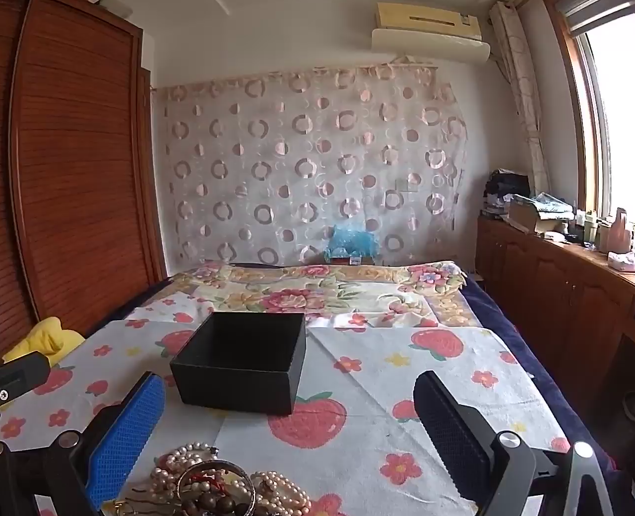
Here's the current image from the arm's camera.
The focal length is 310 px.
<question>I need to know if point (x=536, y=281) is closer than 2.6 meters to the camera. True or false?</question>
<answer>True</answer>
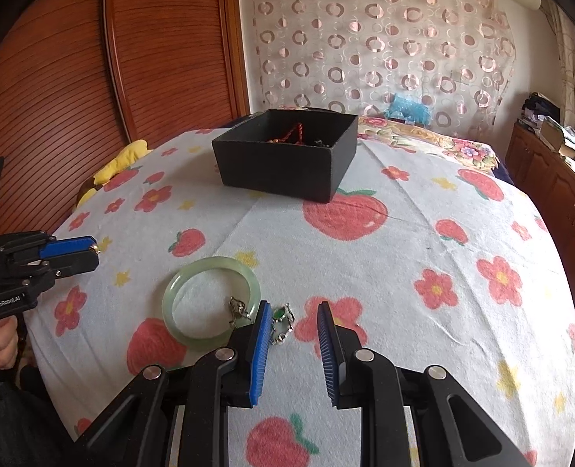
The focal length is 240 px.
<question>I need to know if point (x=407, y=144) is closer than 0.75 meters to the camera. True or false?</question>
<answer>False</answer>
